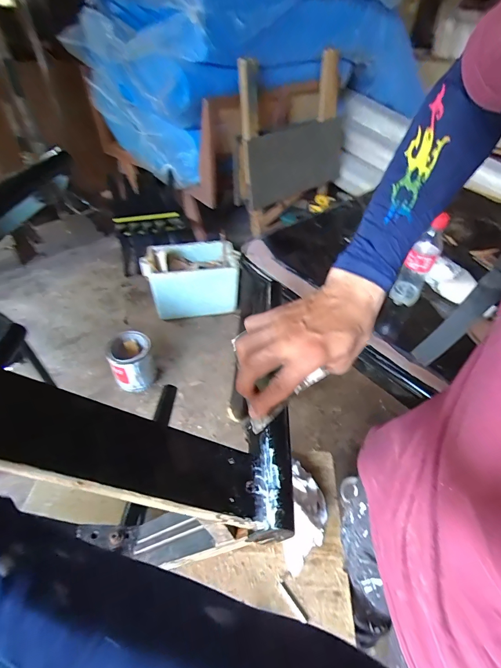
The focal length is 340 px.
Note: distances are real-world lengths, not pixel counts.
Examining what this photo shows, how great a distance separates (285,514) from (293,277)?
54.8cm

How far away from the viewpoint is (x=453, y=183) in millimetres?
343

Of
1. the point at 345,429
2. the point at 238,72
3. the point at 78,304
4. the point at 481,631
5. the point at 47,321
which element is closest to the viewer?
the point at 481,631

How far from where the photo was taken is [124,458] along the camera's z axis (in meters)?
0.291

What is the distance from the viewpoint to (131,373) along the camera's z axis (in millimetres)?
1311

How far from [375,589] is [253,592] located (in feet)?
0.647

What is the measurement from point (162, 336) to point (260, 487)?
1.362 m

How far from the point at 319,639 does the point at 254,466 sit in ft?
0.706

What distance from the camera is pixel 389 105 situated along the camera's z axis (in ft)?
6.760

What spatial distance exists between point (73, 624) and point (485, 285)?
39.6 cm

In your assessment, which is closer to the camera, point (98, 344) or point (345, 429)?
point (345, 429)

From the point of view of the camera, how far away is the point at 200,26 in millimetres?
1397

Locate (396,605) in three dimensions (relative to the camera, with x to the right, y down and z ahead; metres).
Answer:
(0.167, 0.311, 0.390)

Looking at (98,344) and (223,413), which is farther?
(98,344)

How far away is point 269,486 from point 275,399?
9.7cm

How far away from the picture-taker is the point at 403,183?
13.12 inches

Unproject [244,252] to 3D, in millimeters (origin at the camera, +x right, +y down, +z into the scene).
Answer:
(-15, -200, 836)

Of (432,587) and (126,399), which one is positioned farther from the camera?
(126,399)

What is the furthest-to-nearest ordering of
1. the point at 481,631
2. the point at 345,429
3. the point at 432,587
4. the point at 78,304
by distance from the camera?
1. the point at 78,304
2. the point at 345,429
3. the point at 432,587
4. the point at 481,631

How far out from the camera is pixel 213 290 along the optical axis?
1.642 m

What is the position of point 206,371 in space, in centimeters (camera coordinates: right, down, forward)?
(-19.1, 16.6, 148.8)

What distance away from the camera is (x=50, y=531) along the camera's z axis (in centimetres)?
15.7

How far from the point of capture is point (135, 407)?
1.321m
